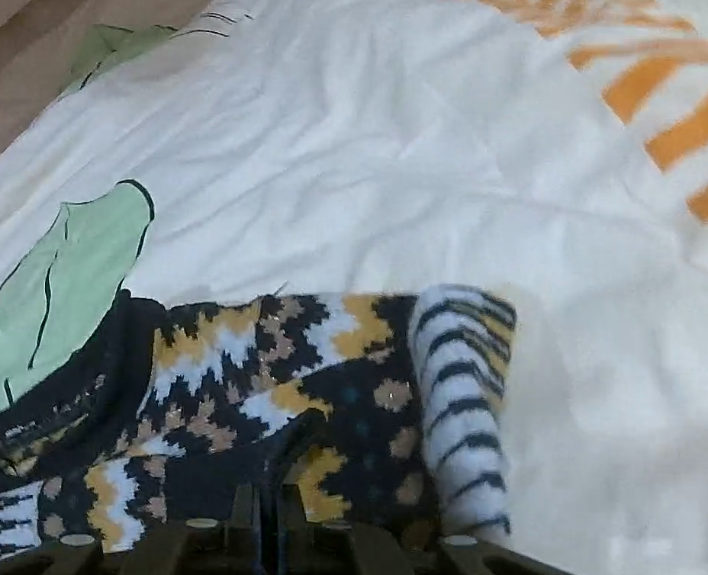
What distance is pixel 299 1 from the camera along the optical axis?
0.451 metres

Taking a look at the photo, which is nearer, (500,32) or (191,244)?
(500,32)

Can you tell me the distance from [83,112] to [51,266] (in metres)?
0.233

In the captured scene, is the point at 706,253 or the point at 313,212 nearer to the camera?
the point at 706,253

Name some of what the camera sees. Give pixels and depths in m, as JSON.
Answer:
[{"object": "sheet", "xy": [601, 338], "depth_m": 0.168}, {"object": "sweater", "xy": [258, 386], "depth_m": 0.207}]

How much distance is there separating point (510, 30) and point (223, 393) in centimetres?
22.3

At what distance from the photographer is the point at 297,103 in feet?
1.204

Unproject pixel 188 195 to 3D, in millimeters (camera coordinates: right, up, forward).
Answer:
(-103, 60, 352)

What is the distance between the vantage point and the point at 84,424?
0.238 metres

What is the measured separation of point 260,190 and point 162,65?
13.53 inches

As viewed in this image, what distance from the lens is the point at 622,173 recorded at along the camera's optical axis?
0.666 feet

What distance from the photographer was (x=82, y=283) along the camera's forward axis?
357 mm

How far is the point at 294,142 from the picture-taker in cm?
33.7

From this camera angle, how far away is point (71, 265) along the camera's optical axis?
0.380m

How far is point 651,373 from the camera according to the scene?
15.3 cm

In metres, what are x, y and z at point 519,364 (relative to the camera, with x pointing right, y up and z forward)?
(0.054, -0.023, 0.177)

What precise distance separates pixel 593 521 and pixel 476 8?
0.902 ft

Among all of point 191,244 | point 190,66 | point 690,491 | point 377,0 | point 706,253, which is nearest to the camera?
point 690,491
